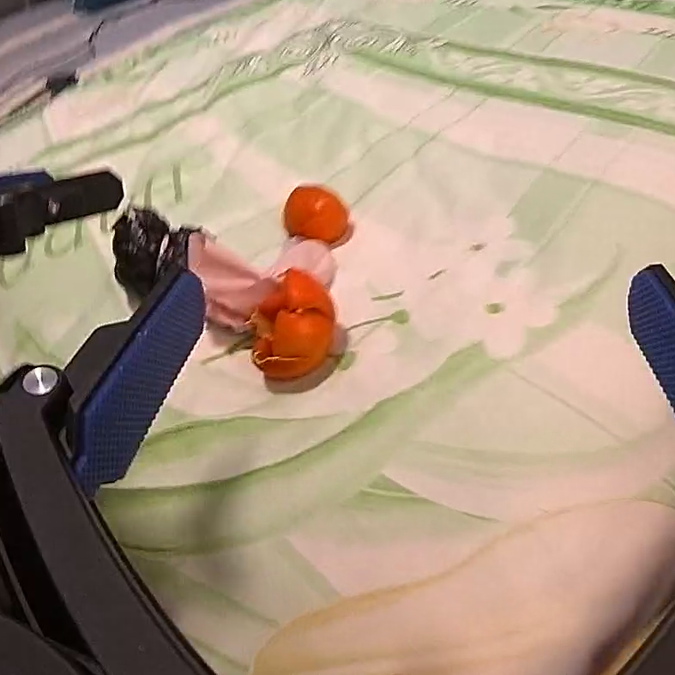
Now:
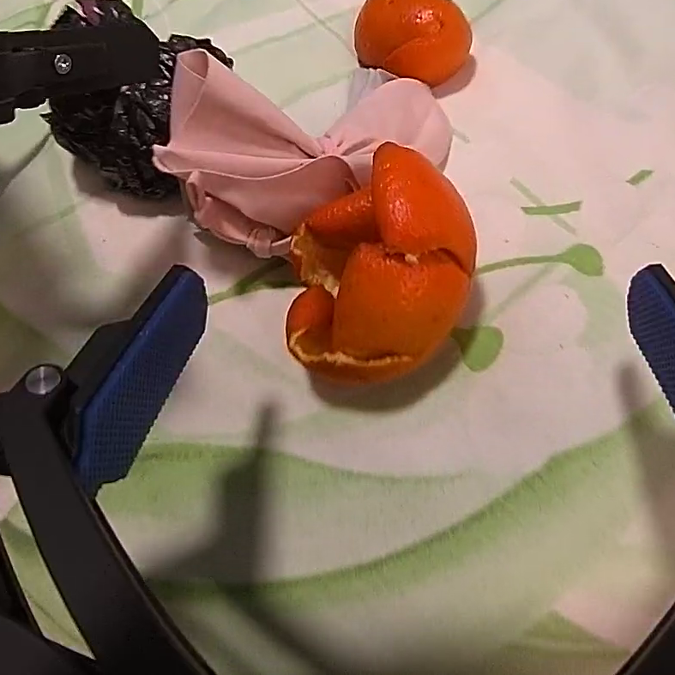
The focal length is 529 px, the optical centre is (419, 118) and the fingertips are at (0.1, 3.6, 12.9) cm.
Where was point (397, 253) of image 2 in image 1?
[293, 310]
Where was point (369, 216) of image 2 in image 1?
[283, 300]
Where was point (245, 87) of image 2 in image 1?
[225, 250]
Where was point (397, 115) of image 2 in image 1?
[304, 257]
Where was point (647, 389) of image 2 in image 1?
[428, 370]
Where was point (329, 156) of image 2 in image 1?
[268, 278]
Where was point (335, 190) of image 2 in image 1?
[271, 293]
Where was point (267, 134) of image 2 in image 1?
[237, 271]
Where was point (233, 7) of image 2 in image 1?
[211, 206]
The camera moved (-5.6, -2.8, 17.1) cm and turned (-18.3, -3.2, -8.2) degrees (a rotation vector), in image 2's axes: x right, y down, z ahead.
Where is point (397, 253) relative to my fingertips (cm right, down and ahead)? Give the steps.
Match in image 1: (293, 310)
Lens distortion: too large to triangulate
Estimated depth ≈ 12.5 cm
Right of the camera = (x − centre x) × depth / focal length = (397 − 419) × 12.5 / 529 = -0.5 cm
Down from the camera = (y − centre y) × depth / focal length = (253 − 118) × 12.5 / 529 = 3.2 cm
Offset = (right, down, depth) − fingertips = (-0.5, 3.2, 12.5) − (0.1, 3.6, 12.9) = (-0.6, -0.4, -0.4) cm
Would closing now pinch that exact spot? yes
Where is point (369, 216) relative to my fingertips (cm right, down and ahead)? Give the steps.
Match in image 1: (283, 300)
Lens distortion: too large to triangulate
Estimated depth ≈ 13.7 cm
Right of the camera = (x − centre x) × depth / focal length = (369 − 419) × 13.7 / 529 = -1.3 cm
Down from the camera = (y − centre y) × depth / focal length = (216 − 118) × 13.7 / 529 = 2.5 cm
Offset = (right, down, depth) − fingertips = (-1.3, 2.5, 13.7) − (0.1, 3.6, 12.9) = (-1.4, -1.1, 0.8) cm
Would closing now pinch that exact spot? maybe
